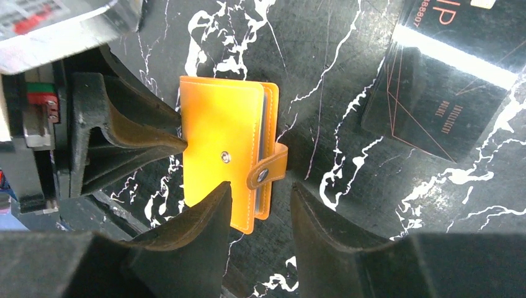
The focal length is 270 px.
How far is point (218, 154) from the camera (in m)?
0.193
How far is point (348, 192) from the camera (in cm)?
18.5
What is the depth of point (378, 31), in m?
0.153
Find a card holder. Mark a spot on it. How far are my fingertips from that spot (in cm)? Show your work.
Where the fingertips would meet: at (260, 186), depth ≈ 14.9 cm
Card holder: at (234, 153), depth ≈ 18.4 cm
Forward = object depth - fingertip depth = 18.4 - 14.9 = 3.5 cm
Right of the fingertips ≈ -1.8 cm
Down from the fingertips ≈ -1.8 cm
Distance = sqrt(forward^2 + right^2 + down^2) = sqrt(3.5^2 + (-1.8)^2 + (-1.8)^2) = 4.3 cm
